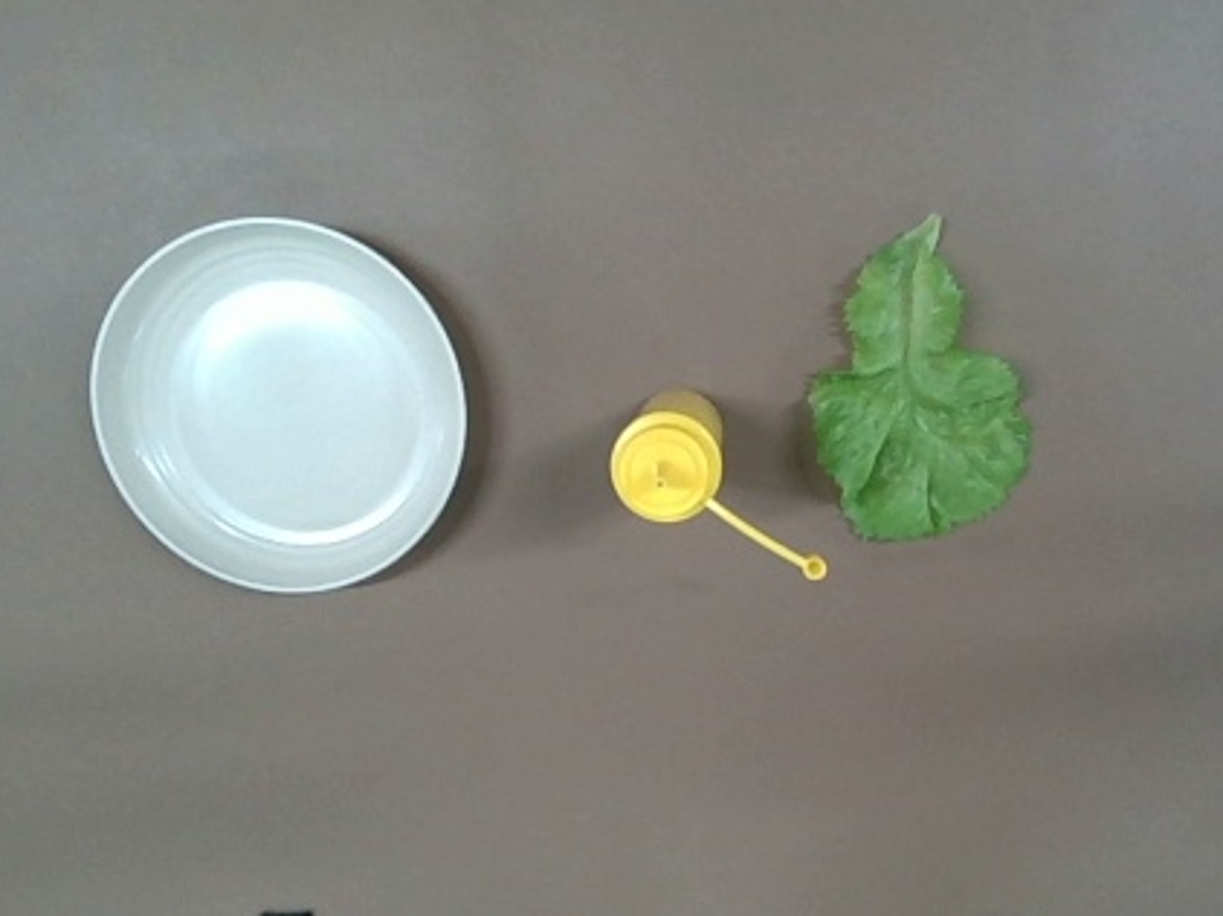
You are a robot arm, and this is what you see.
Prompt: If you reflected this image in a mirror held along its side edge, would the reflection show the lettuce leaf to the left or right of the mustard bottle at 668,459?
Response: left

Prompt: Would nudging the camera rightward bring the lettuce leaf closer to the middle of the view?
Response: yes

